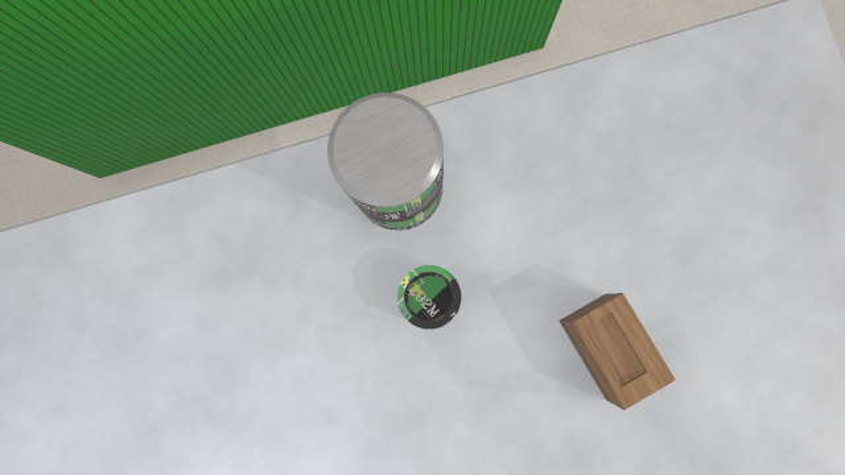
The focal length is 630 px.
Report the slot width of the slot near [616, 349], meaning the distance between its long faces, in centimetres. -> 2.0
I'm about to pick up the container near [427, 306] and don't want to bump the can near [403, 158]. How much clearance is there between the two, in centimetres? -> 3.0
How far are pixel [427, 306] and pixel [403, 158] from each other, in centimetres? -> 14.5
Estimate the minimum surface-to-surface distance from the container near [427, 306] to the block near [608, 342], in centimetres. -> 7.3
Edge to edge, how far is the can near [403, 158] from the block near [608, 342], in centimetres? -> 12.0
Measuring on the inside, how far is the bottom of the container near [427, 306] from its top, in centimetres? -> 2.7
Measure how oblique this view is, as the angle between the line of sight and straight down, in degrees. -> 6
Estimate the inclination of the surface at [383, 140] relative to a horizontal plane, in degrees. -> 0
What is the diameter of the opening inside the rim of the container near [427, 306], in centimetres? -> 3.5
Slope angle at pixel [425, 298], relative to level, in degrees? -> 0
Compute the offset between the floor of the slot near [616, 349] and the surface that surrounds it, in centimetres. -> 0.4
